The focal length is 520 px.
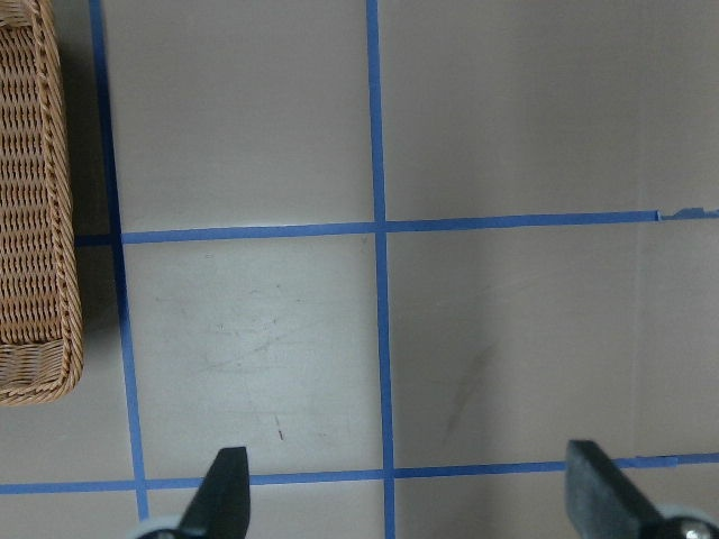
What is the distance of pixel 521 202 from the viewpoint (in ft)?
1.541

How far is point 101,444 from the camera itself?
49.5 centimetres

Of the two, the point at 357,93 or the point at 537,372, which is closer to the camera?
the point at 357,93

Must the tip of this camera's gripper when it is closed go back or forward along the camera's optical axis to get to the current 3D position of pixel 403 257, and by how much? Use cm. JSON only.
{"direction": "forward", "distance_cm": 31.5}

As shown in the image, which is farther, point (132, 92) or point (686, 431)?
point (686, 431)

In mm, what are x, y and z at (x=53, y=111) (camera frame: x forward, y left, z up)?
(406, 244, 123)

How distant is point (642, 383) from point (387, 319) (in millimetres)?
250

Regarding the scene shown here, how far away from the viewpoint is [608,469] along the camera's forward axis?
0.126 metres

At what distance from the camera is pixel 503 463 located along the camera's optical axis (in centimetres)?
50.0

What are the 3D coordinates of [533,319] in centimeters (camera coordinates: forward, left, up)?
(48.3, -15.7, -4.7)

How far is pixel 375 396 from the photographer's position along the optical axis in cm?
49.1

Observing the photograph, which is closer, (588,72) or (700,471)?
(588,72)

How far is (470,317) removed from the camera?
1.582 ft

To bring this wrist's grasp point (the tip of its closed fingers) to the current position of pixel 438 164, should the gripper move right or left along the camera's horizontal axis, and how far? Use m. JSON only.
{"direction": "right", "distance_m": 0.055}

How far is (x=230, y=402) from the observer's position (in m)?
0.491

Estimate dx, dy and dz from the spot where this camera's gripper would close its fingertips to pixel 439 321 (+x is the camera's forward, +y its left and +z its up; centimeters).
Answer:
(32.2, -5.8, 0.9)

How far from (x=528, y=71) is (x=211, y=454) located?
457 millimetres

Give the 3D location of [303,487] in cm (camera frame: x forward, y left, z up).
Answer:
(50.2, 5.8, -21.2)

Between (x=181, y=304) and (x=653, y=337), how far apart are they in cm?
44.0

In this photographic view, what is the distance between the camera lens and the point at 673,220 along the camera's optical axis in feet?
1.550

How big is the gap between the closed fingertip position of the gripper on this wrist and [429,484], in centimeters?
37.7

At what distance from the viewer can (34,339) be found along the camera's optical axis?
0.468 metres

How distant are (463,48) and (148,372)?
40.9 centimetres

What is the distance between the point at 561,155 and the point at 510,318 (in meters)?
0.154

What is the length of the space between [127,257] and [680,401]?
1.754ft
